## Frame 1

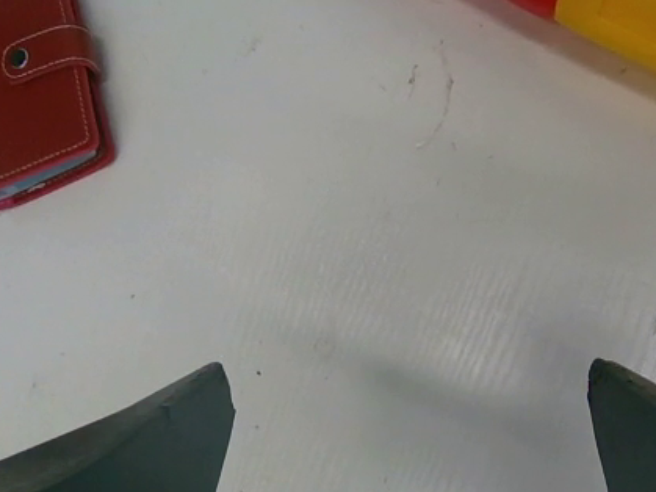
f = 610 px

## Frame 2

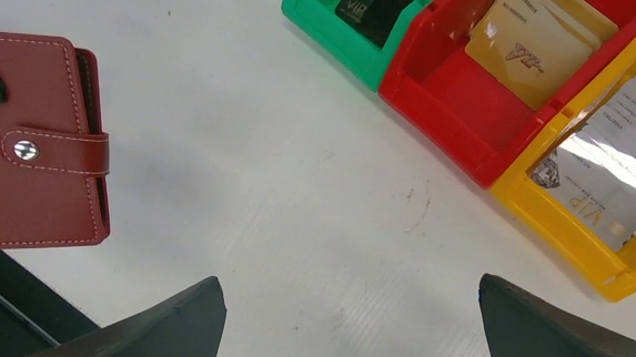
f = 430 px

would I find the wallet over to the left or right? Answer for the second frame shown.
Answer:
left
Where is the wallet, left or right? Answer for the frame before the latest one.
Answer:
left
